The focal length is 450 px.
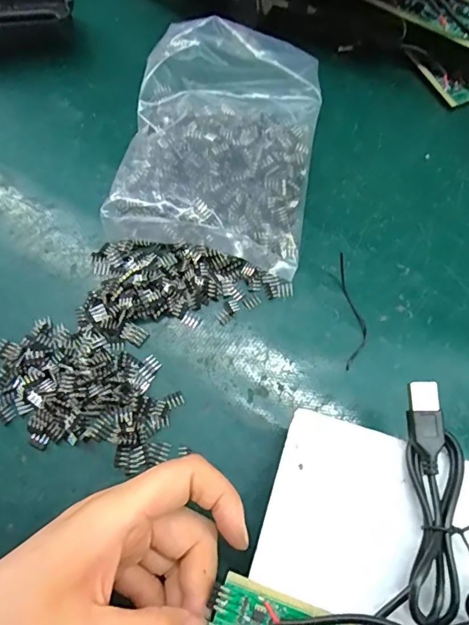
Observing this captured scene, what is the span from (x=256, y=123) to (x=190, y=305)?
13.7 cm

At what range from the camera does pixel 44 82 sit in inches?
12.89

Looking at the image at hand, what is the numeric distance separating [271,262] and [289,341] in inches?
2.00

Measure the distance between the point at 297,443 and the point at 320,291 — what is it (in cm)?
10.1

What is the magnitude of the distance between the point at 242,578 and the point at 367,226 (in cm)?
21.4

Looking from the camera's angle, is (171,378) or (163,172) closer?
(171,378)

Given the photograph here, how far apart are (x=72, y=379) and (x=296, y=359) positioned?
0.125m

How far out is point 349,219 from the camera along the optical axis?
0.293m

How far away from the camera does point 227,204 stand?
0.943 ft

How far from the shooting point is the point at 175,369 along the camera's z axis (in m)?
0.255

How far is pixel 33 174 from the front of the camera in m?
0.302

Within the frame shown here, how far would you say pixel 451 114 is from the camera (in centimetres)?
32.4

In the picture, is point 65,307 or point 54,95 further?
point 54,95

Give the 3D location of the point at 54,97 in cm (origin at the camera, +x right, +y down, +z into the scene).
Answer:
(-13.0, -15.6, 32.4)

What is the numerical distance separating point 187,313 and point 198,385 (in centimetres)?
4.3

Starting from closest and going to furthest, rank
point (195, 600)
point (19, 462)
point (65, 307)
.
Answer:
point (195, 600) < point (19, 462) < point (65, 307)

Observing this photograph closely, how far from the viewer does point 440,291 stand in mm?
274

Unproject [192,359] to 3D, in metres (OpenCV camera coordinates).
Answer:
(-0.024, 0.027, 0.258)

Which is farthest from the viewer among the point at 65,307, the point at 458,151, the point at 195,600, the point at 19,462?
the point at 458,151

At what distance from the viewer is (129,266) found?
0.274m

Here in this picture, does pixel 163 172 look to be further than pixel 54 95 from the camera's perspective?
No

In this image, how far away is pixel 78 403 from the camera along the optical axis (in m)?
0.241

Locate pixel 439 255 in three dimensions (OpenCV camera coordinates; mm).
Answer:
(130, -36, 284)
